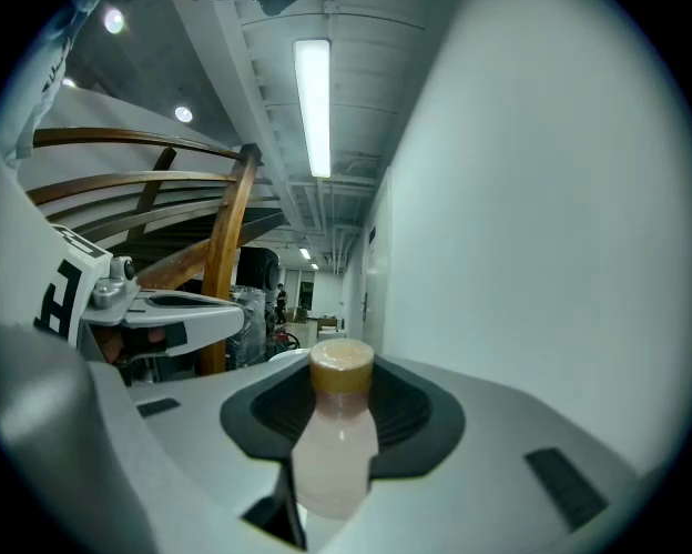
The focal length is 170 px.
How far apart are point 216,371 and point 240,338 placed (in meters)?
0.35

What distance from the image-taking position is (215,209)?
2.489ft

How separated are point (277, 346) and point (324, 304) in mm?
1428

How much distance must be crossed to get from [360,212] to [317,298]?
1.74 m

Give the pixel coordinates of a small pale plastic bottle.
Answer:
[336,444]

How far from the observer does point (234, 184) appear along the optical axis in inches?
34.17

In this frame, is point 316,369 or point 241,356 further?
point 241,356

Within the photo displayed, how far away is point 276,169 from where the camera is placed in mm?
1221

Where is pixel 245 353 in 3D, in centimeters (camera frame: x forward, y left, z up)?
(113.6, 78.4, -60.5)

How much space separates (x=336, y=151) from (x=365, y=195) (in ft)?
1.65

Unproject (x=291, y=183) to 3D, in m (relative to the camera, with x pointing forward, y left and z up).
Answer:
(1.480, 0.542, 0.921)

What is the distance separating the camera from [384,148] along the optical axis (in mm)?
1109

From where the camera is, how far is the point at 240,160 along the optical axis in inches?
34.87

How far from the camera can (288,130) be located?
39.47 inches

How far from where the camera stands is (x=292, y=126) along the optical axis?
0.97m

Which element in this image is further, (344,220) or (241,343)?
(344,220)

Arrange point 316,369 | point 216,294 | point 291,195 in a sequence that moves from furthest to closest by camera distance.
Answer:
point 291,195 > point 216,294 > point 316,369

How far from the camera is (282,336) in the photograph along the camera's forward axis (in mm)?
1779
